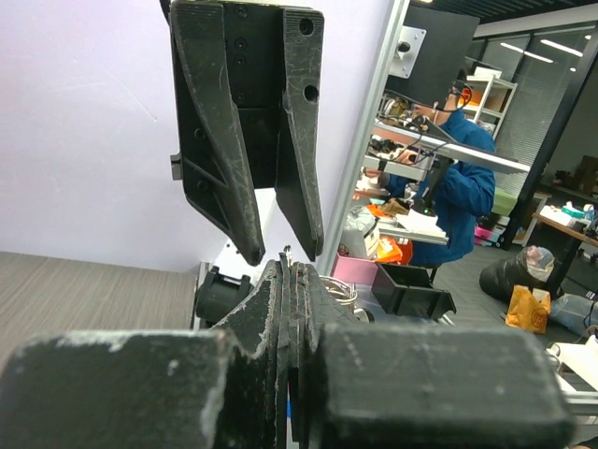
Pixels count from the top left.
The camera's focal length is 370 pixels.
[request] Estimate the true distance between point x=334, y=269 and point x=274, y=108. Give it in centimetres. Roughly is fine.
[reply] 74 centimetres
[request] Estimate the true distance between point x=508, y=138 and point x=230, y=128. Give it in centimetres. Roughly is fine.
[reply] 524 centimetres
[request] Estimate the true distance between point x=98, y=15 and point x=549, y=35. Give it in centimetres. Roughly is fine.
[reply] 524 centimetres
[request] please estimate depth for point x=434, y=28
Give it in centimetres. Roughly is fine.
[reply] 85 centimetres
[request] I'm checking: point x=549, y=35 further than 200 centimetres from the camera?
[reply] yes
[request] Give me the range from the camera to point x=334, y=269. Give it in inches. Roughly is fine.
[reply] 36 inches
